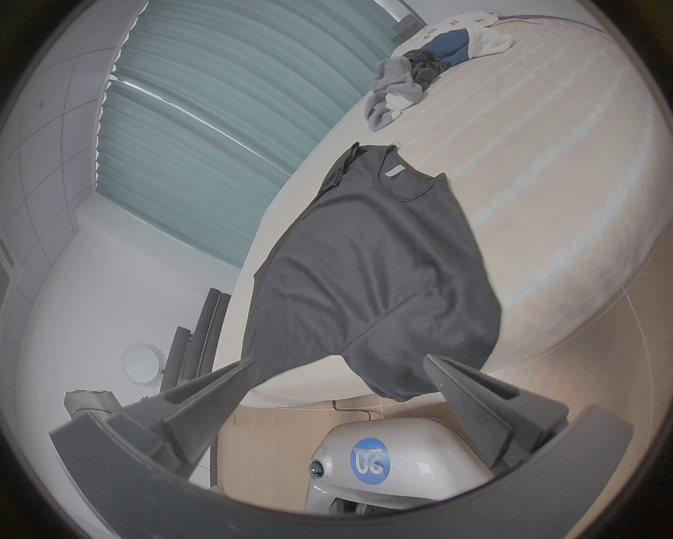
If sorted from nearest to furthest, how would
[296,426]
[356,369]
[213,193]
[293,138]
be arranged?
[356,369] < [296,426] < [293,138] < [213,193]

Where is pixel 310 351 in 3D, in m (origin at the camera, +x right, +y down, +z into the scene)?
(-0.037, 0.115, 0.246)

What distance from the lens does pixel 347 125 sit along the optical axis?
0.770 m

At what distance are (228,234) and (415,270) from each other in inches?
98.36

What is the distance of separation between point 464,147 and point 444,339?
0.241m

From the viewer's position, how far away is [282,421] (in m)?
0.825

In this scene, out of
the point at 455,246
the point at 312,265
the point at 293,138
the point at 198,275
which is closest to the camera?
the point at 455,246

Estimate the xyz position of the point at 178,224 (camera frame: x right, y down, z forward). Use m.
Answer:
(-2.048, -0.599, 1.861)

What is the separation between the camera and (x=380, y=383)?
0.171 metres

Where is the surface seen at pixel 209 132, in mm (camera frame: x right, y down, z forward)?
(-1168, -1259, 1201)

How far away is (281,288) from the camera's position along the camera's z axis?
16.25 inches

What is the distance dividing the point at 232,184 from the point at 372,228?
1.980m

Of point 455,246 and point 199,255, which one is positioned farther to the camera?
point 199,255

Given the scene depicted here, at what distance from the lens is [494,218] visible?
0.131 m

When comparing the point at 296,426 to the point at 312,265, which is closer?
the point at 312,265

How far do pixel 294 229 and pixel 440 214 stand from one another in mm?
444

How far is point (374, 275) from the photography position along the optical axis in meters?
0.212

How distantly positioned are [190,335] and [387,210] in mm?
2483

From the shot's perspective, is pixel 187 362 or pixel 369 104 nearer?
pixel 369 104

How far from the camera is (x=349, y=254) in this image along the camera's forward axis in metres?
0.271

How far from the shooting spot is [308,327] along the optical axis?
0.269m

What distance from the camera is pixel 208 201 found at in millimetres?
1742

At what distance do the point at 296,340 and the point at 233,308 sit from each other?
70.5 centimetres
